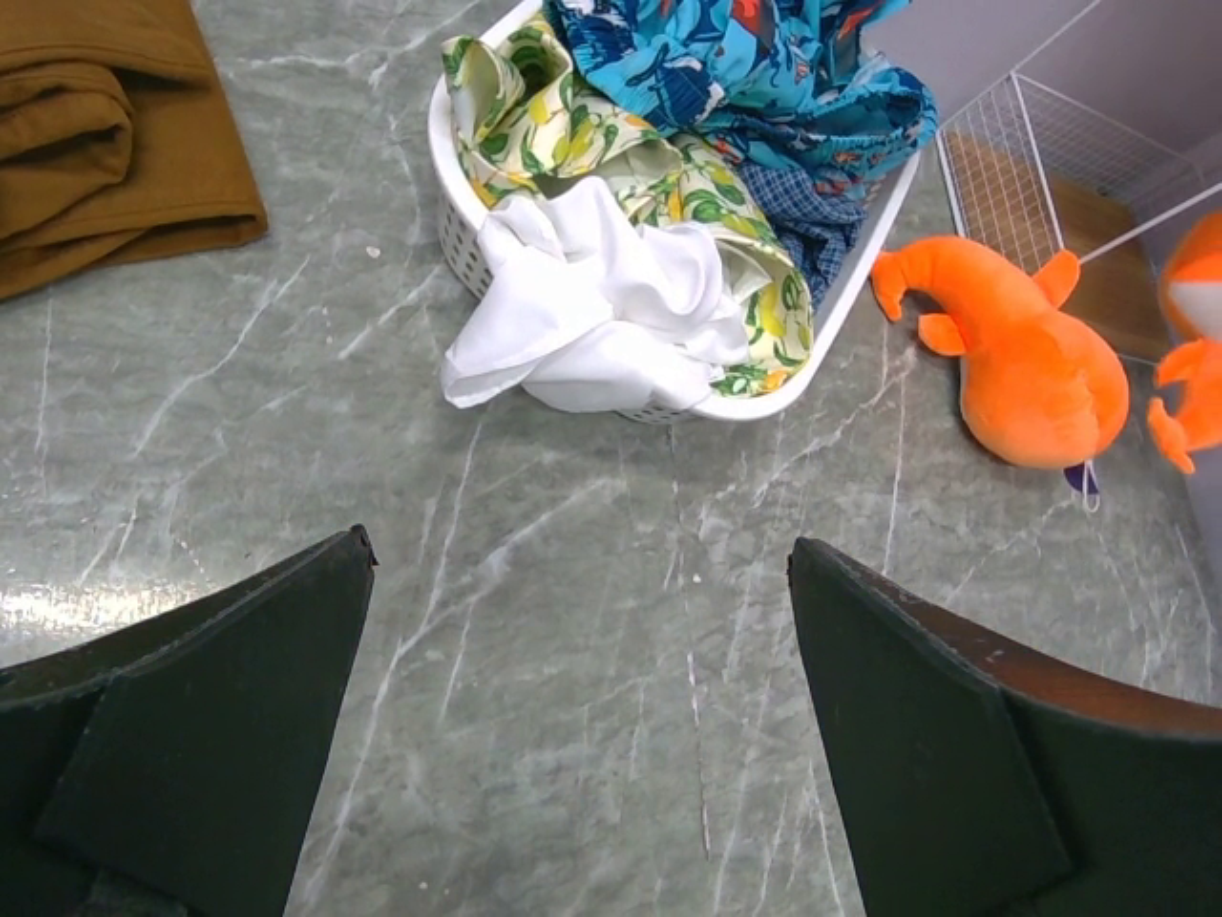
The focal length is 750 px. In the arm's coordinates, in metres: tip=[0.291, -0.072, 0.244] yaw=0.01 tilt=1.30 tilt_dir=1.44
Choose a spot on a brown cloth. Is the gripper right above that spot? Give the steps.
Brown cloth: pixel (125, 167)
Where the gripper would land: (364, 666)
Gap right in the image: about -0.134 m
Gap up in the image: about 0.192 m
Image right, in the arm's axes = (cos(yaw), sin(yaw)) = (cos(0.01), sin(0.01)) = (1.000, 0.010)
Image up, in the arm's axes = (-sin(yaw), cos(yaw)) = (-0.010, 1.000)
Move = gap right * image right + gap up * image up = -0.134 * (1.000, 0.010) + 0.192 * (-0.010, 1.000) = (-0.136, 0.191) m
Goal = tip + move = (0.291, -0.072) + (-0.136, 0.191) = (0.155, 0.119) m
Distance to move = sqrt((-0.136)^2 + 0.191^2) = 0.234 m
Lined up (within 0.02 m)? 0.234 >= 0.02, so no
